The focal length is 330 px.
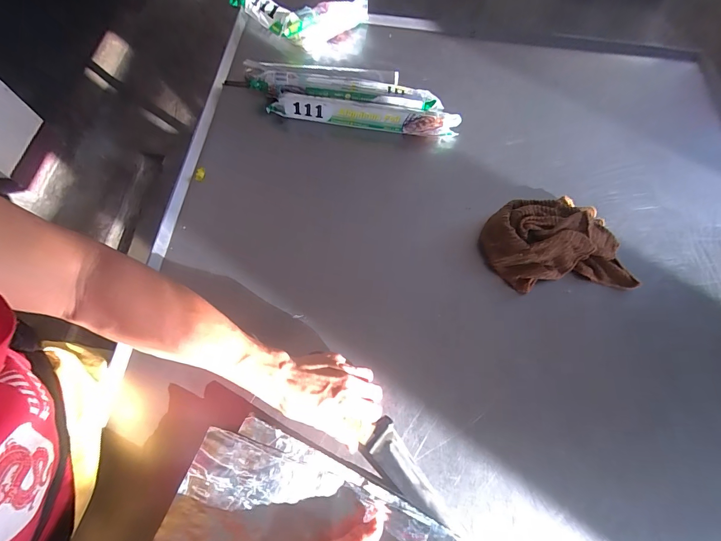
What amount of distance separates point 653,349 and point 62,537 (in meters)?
0.769

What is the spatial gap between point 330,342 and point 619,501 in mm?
433

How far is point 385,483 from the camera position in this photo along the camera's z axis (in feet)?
1.394

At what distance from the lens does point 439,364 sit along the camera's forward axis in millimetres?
489

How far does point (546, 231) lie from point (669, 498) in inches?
15.24

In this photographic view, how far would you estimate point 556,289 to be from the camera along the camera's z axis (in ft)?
1.753

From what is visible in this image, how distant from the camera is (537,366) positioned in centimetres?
48.6

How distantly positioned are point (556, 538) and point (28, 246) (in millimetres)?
638

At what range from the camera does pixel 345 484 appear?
41.8 centimetres

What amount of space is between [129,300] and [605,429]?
2.018 ft

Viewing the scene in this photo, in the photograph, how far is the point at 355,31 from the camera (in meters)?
0.730

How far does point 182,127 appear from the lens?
1518 millimetres

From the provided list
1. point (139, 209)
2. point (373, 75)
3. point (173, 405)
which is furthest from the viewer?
point (139, 209)

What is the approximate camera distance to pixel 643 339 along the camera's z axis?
507mm

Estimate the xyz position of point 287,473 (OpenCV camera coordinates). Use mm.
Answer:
(-90, 252, 414)

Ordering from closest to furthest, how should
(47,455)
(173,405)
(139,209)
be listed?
1. (47,455)
2. (173,405)
3. (139,209)

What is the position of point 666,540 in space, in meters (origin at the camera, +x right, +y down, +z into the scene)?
(0.384, 0.339, 0.419)

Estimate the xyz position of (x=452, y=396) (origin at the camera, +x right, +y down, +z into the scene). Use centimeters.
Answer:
(13.1, 17.8, 47.4)

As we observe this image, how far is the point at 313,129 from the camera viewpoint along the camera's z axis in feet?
2.114

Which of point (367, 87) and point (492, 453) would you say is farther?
point (367, 87)

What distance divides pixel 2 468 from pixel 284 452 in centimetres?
25.7

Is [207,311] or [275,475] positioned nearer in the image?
[207,311]

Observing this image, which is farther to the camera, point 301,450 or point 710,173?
point 710,173
